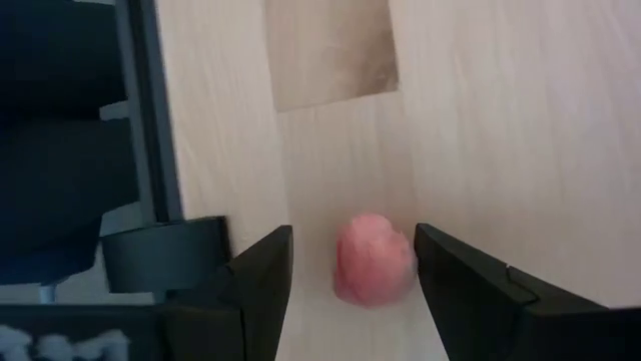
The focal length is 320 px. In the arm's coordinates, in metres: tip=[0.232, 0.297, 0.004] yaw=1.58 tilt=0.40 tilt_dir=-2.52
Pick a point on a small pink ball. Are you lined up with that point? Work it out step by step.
Small pink ball: pixel (375, 274)
Where the gripper would land: (352, 237)
Gap right in the image ≈ 0.009 m
Gap up in the image ≈ -0.007 m
Image right, in the arm's axes = (cos(yaw), sin(yaw)) = (cos(1.58), sin(1.58)) = (-0.009, 1.000)
Image up, in the arm's axes = (-sin(yaw), cos(yaw)) = (-1.000, -0.009)
Move = gap right × image right + gap up × image up = 0.009 × (-0.009, 1.000) + (-0.007) × (-1.000, -0.009) = (0.007, 0.009) m
New position = tip + move = (0.232, 0.297) + (0.007, 0.009) = (0.239, 0.306) m
Length of the move = √(0.007² + 0.009²) = 0.011 m
Lined up (within 0.02 m)? 0.011 < 0.02, so yes
